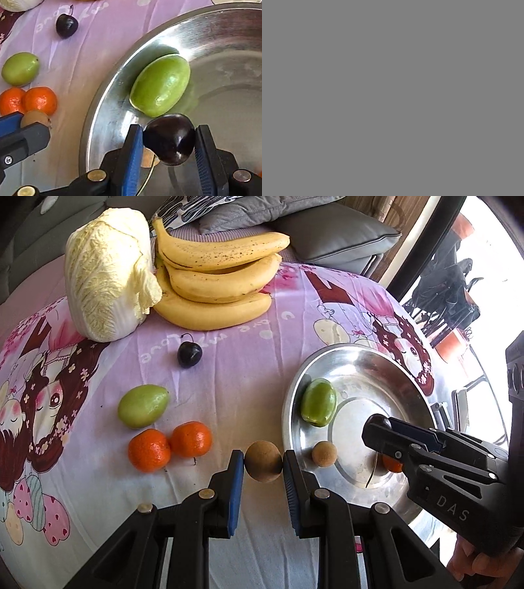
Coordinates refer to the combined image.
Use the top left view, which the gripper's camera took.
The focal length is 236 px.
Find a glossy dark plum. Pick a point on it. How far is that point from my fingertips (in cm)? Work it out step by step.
Where the fingertips would meet: pixel (168, 133), depth ~ 12.9 cm
Glossy dark plum: pixel (170, 138), depth ~ 11.5 cm
Ahead = object depth - fingertip depth = 11.5 - 12.9 = -1.4 cm
Right of the fingertips ~ 0.1 cm
Down from the fingertips ~ -0.2 cm
Total distance = sqrt(ahead**2 + right**2 + down**2) = sqrt((-1.4)**2 + 0.1**2 + (-0.2)**2) = 1.4 cm
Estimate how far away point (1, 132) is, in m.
0.14
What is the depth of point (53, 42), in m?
0.27
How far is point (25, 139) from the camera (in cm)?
12.3
